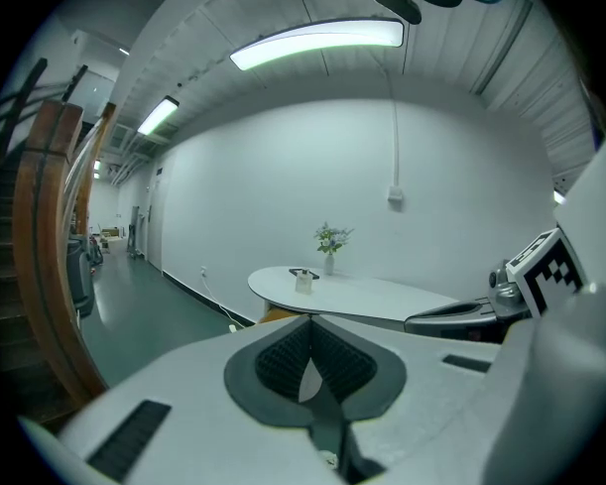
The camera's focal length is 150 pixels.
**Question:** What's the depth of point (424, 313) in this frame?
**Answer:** ~14.3 cm

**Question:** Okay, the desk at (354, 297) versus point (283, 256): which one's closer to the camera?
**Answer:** The desk at (354, 297)

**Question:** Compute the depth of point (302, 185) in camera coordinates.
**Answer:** ~109.4 cm

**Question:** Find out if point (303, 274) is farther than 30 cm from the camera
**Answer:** Yes

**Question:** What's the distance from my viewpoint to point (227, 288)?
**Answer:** ~136.8 cm

